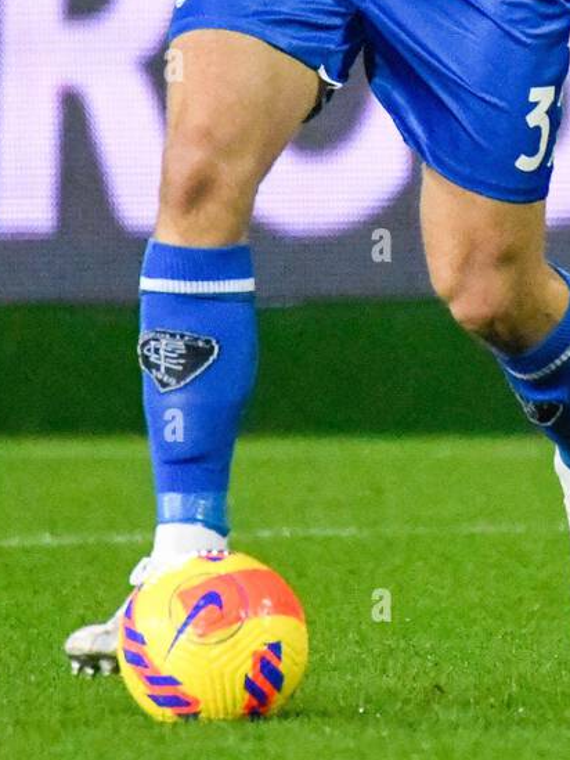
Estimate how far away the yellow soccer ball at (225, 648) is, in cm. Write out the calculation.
Endpoints: (118, 641), (309, 640)
Actual size ≈ 24.6 cm
Apparent size = √((309 − 118)² + (641 − 640)²) = 191 px
Focal length ≈ 3530 px
Distance from the camera = focal length × actual size / apparent size = 3530 × 24.6 / 191 = 454.6 cm
